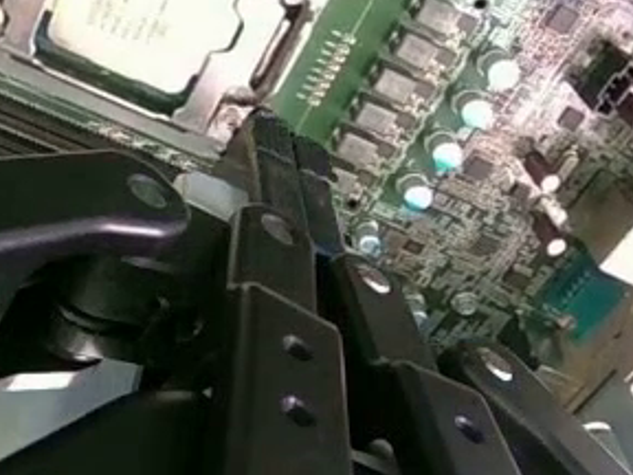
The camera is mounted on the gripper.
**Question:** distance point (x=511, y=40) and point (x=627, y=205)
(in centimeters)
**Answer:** About 5.4 cm.

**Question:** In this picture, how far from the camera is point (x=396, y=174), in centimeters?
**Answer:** Around 25.4 cm.

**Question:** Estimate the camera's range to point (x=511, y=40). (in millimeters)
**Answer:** Point (x=511, y=40) sits about 236 mm away.

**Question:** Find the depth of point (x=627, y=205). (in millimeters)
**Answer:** Around 244 mm.

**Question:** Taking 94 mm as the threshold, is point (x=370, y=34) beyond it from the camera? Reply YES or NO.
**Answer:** YES

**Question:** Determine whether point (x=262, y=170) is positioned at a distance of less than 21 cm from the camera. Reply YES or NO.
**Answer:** YES

